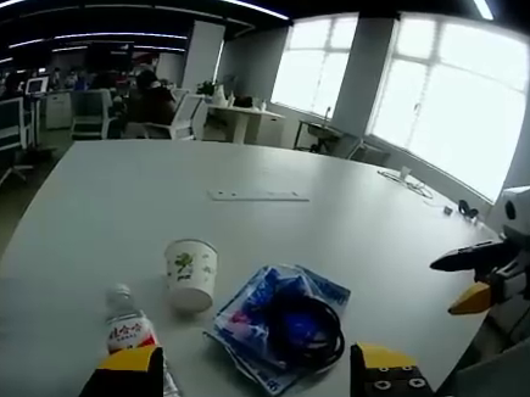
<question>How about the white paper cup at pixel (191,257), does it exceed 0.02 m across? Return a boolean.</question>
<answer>True</answer>
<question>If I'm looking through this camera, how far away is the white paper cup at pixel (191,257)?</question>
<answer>Approximately 12 in.</answer>
